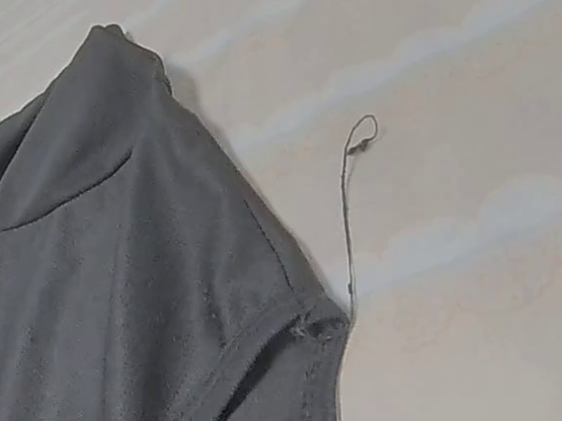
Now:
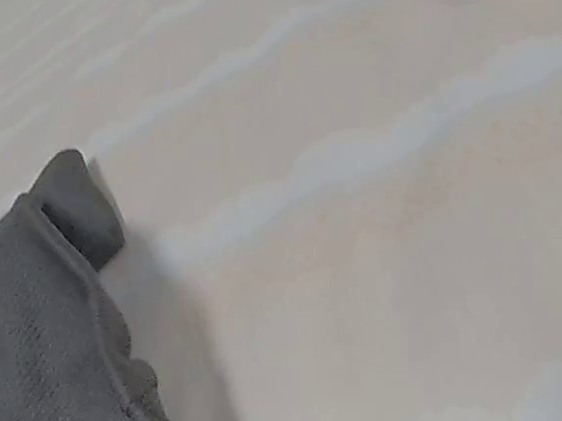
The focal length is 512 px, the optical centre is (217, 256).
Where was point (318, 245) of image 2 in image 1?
[249, 47]
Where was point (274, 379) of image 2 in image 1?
[223, 100]
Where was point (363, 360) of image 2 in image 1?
[263, 84]
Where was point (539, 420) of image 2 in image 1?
[334, 89]
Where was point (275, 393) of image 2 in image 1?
[223, 105]
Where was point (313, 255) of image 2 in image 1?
[246, 51]
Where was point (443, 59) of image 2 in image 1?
out of view
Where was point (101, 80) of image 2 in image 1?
out of view
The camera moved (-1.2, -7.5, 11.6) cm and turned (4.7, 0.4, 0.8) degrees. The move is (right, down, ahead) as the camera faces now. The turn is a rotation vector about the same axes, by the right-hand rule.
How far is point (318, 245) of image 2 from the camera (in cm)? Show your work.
In image 1: (249, 47)
Lens distortion: too large to triangulate
Depth ≈ 11.8 cm
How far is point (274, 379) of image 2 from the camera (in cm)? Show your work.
In image 1: (223, 100)
Lens distortion: small
With the camera's turn undone = (223, 100) rotated by (-4.7, -0.4, -0.8) degrees = (217, 145)
Parallax in y = 145 - 379 = -234 px
Pixels from centre = 145 - 256 = -111 px
Depth = (focal length · move down - pixels from centre · move ahead) / parallax = (512 · (-7.5) - (-111) · 11.6) / (-234) = (-3840 - (-1287.6)) / (-234) = -2552.4 / (-234) = 10.9 cm
